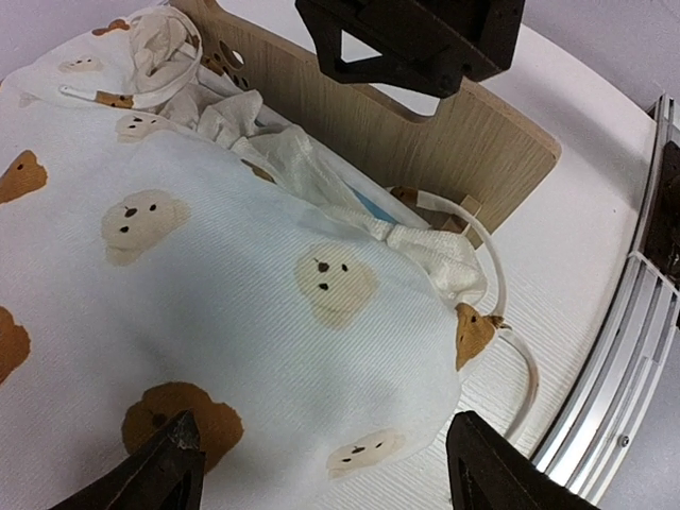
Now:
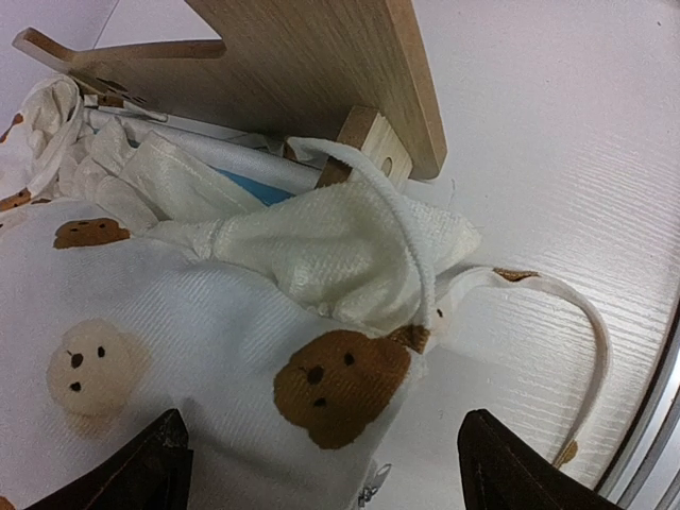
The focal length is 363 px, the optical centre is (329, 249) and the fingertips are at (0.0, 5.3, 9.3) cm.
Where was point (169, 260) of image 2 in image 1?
[357, 231]
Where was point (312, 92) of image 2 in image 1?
[448, 175]
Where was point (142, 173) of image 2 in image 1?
[276, 153]
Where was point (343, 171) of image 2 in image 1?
[459, 227]
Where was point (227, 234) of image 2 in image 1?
[399, 234]
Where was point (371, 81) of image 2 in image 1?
[496, 192]
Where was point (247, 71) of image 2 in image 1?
[416, 139]
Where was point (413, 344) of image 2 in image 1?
[494, 324]
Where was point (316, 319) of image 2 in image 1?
[449, 298]
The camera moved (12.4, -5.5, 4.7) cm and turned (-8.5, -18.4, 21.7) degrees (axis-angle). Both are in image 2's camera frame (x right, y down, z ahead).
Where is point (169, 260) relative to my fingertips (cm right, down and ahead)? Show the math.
In image 1: (357, 231)
Lens distortion: small
With the camera's turn undone = (357, 231) rotated by (8.5, 18.4, -21.7) degrees = (460, 140)
Parallax in x = 460 - 169 = 291 px
Pixels from centre = 460 - 329 = 131 px
Depth = (focal length * move right - pixels from centre * move ahead) / parallax = (363 * 12.4 - 131 * 4.7) / 291 = (4501.2 - 615.7) / 291 = 3885.5 / 291 = 13.4 cm
Right of the camera ~ -6.3 cm
Down from the camera ~ 0.4 cm
Offset = (right, down, depth) - fingertips = (-6.3, 0.4, 13.4) - (0.0, 5.3, 9.3) = (-6.3, -4.9, 4.1) cm
Is that point where the fingertips would close? no
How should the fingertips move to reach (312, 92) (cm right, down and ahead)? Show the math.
In image 1: (448, 175)
Lens distortion: small
With the camera's turn undone = (448, 175) rotated by (8.5, 18.4, -21.7) degrees = (548, 26)
Parallax in x = 548 - 312 = 236 px
Pixels from centre = 548 - 329 = 219 px
Depth = (focal length * move right - pixels from centre * move ahead) / parallax = (363 * 12.4 - 219 * 4.7) / 236 = (4501.2 - 1029.3) / 236 = 3471.9 / 236 = 14.7 cm
Right of the camera ~ -0.7 cm
Down from the camera ~ -6.8 cm
Offset = (right, down, depth) - fingertips = (-0.7, -6.8, 14.7) - (0.0, 5.3, 9.3) = (-0.7, -12.1, 5.4) cm
Is that point where the fingertips would close? no
